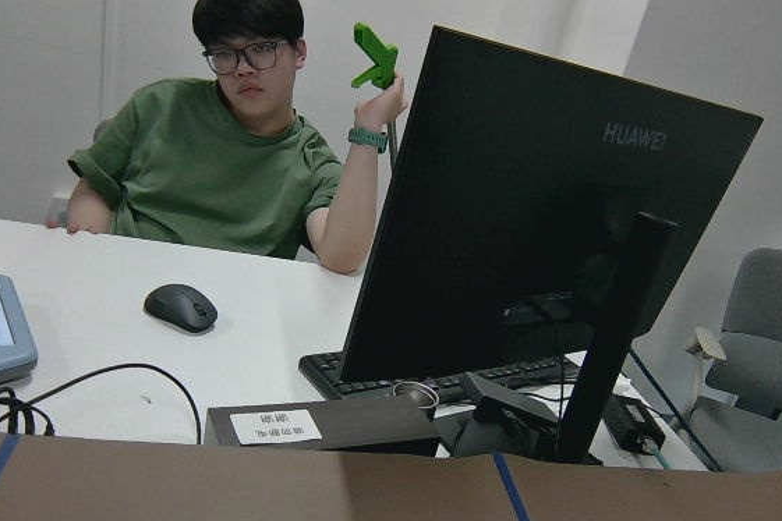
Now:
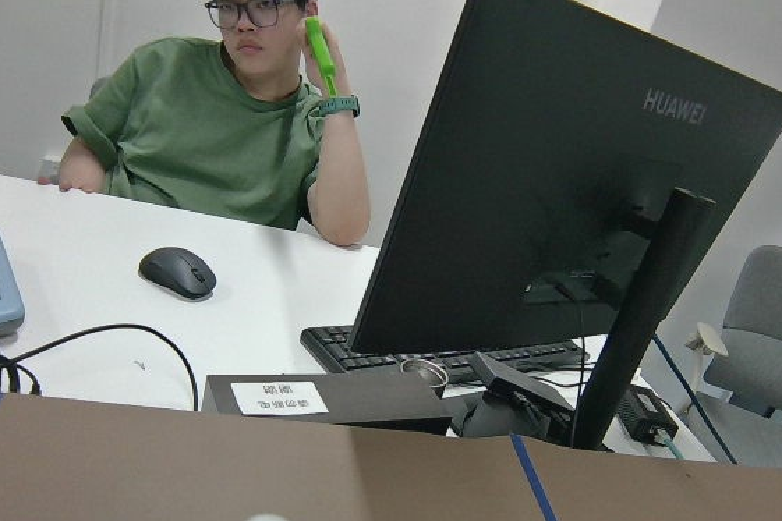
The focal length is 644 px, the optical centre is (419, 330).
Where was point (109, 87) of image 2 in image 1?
[111, 129]
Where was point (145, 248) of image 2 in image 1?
[149, 286]
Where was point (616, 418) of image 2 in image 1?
[604, 429]
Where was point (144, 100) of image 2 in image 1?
[145, 141]
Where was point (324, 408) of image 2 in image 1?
[318, 434]
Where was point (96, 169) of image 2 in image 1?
[102, 208]
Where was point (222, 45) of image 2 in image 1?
[217, 84]
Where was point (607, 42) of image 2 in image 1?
[562, 84]
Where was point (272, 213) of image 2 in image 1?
[272, 244]
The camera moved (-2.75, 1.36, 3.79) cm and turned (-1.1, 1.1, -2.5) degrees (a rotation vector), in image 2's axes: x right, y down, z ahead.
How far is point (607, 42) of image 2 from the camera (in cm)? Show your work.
Match in image 1: (562, 84)
Lens distortion: small
Corrected for the turn = (562, 84) rotated by (1.1, -1.1, 2.5) degrees = (561, 77)
Disparity in x = 561 - 607 = -46 px
Pixels from centre = 561 - 419 = 142 px
Depth = (focal length * move right - pixels from centre * move ahead) / disparity = (644 * (-2.75) - 142 * 3.79) / (-46) = (-1771 - 538.18) / (-46) = -2309.18 / (-46) = 50.2 cm
